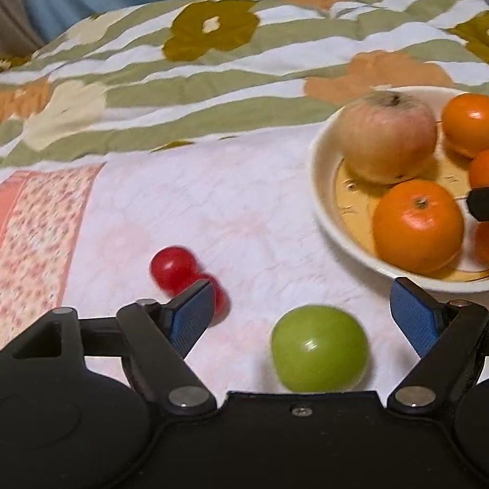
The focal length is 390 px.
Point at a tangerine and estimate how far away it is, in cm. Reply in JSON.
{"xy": [418, 226], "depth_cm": 21.0}
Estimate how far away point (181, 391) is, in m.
0.060
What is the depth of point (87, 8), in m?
1.199
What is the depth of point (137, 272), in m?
0.263
